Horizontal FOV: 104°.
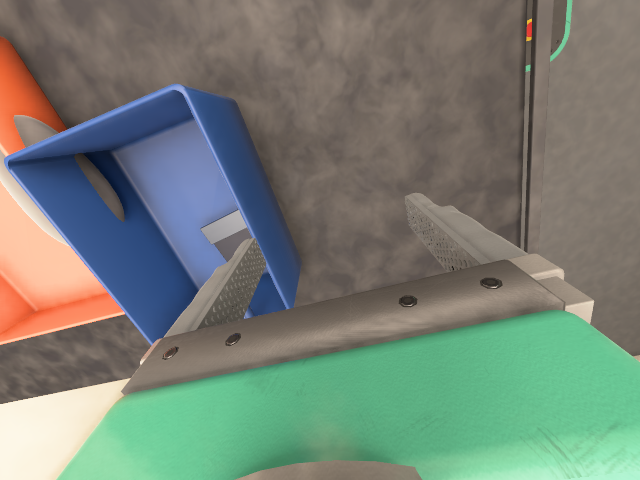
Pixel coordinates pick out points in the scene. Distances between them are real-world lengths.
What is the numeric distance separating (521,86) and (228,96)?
1.200 feet

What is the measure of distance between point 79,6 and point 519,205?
617 millimetres

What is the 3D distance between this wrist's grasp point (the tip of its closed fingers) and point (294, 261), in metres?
0.20

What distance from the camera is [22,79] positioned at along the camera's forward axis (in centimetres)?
30.4

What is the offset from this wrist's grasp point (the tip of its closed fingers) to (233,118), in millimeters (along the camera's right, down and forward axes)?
(-109, -136, 108)

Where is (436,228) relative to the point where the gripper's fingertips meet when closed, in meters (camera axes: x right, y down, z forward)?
(0.048, 0.000, -0.063)

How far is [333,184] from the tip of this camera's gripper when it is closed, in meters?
0.20

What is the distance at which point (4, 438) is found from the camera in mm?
738

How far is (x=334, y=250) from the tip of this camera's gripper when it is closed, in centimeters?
22.7

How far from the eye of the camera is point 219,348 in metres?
0.07

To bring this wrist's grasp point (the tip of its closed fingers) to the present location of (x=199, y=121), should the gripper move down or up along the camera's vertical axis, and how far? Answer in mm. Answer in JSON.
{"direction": "up", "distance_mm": 96}

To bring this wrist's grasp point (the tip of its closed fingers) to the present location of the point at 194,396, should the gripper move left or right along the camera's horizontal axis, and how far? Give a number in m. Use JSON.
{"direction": "left", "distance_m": 0.037}

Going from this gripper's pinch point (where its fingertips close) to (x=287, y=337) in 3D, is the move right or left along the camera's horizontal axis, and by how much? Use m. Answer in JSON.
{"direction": "left", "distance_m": 0.017}

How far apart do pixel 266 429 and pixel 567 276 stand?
1769mm

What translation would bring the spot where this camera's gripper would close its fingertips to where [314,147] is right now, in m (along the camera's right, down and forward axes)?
(-0.016, -0.121, 0.160)

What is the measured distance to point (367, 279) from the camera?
432 mm

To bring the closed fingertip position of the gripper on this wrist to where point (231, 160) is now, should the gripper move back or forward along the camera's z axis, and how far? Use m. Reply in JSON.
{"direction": "forward", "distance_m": 0.069}

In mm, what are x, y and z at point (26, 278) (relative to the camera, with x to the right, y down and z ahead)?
(-520, 68, 445)

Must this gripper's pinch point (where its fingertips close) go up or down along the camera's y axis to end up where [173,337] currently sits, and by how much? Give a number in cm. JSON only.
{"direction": "down", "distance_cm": 3.8}

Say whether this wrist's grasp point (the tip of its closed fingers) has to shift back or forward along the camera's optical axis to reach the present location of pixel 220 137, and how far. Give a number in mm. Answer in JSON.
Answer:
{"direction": "forward", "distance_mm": 59}
